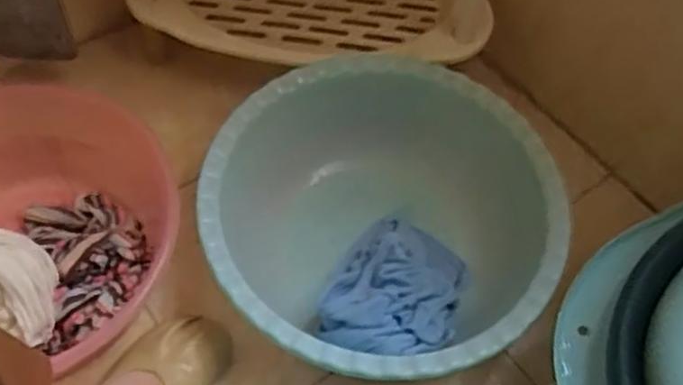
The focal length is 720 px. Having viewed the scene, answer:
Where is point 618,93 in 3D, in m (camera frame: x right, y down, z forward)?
(0.344, -0.123, 0.911)

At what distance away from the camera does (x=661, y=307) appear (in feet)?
2.04

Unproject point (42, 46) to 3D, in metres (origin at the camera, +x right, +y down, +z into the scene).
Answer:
(-0.380, -0.186, 0.901)

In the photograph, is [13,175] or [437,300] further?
[13,175]

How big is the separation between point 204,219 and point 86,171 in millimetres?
233

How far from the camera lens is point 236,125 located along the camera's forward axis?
79.4cm

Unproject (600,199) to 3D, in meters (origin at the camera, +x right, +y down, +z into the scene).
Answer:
(0.332, 0.009, 0.939)

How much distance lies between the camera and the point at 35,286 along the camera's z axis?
2.294ft

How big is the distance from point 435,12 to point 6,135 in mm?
569

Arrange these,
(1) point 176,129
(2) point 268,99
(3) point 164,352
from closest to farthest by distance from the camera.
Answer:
(3) point 164,352, (2) point 268,99, (1) point 176,129

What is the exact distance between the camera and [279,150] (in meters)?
0.87

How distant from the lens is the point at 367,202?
0.90 meters

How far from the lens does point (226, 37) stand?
0.91 m

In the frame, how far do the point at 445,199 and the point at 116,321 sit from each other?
41.1cm

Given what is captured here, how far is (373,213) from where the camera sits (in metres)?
0.90

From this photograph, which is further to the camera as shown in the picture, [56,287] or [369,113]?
[369,113]

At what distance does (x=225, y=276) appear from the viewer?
0.70 m

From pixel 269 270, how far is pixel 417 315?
22.8cm

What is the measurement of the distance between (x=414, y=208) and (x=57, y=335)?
0.44 m

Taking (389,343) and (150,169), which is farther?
(150,169)

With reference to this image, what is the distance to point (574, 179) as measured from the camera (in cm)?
96.1

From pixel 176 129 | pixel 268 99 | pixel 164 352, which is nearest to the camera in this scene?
pixel 164 352

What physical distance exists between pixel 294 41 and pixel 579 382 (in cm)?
54.2
